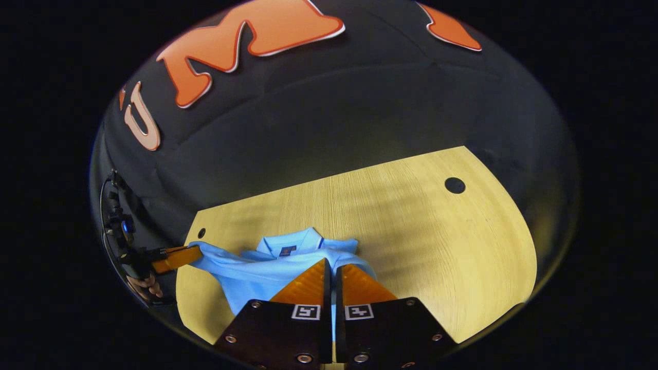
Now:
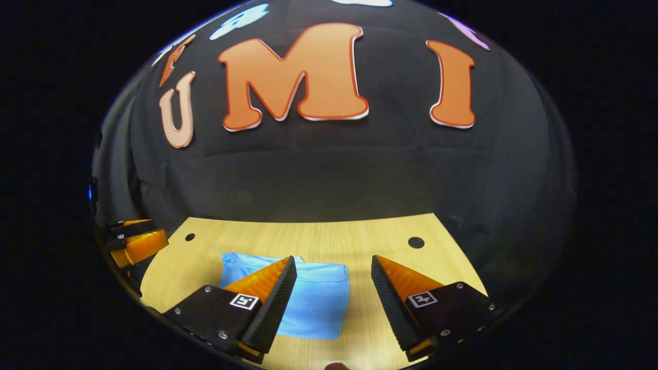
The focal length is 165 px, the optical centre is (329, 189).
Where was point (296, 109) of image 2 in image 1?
[247, 51]
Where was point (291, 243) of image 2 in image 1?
[301, 209]
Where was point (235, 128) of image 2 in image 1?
[190, 102]
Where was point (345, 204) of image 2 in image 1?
[354, 147]
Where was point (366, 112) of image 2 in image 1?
[342, 28]
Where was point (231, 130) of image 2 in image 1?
[187, 106]
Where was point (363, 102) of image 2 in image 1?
[333, 20]
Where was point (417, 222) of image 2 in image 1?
[449, 158]
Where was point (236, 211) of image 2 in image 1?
[236, 188]
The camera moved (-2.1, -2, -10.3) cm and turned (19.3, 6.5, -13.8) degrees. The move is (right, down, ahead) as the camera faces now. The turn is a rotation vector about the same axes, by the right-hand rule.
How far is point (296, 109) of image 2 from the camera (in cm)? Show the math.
Same point in image 1: (247, 51)
Lens distortion: too large to triangulate
Depth by eye ≈ 30.6 cm
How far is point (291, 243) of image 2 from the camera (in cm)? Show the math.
Same point in image 1: (301, 209)
Lens distortion: too large to triangulate
Depth by eye ≈ 45.0 cm
